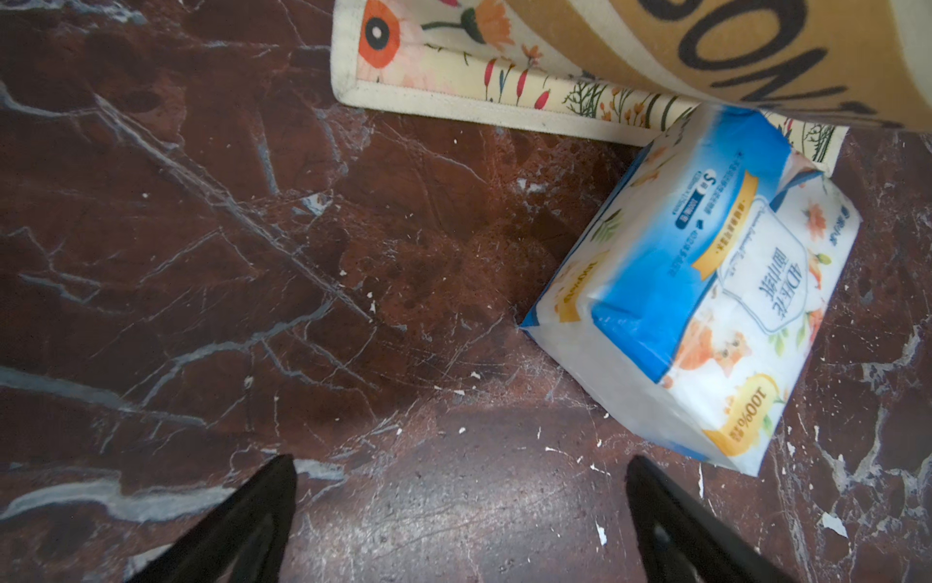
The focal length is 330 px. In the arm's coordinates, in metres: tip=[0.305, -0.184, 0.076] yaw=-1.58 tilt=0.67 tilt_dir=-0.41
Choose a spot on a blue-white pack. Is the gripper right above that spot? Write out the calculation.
Blue-white pack: at (706, 301)
Where the gripper would land: (424, 421)
Offset right in the image: about 0.090 m
Offset up in the image: about 0.049 m
Image right, in the arm's axes = (cos(yaw), sin(yaw)) = (cos(-1.58), sin(-1.58)) = (-0.009, -1.000)
Image up, in the arm's axes = (-sin(yaw), cos(yaw)) = (1.000, -0.009)
Move = offset right * image right + offset up * image up = 0.090 * (-0.009, -1.000) + 0.049 * (1.000, -0.009) = (0.048, -0.090) m
Goal = tip + move = (0.305, -0.184) + (0.048, -0.090) = (0.353, -0.274) m
Length of the move = sqrt(0.048^2 + (-0.090)^2) = 0.102 m
Lined up (within 0.02 m)? 0.102 >= 0.02, so no
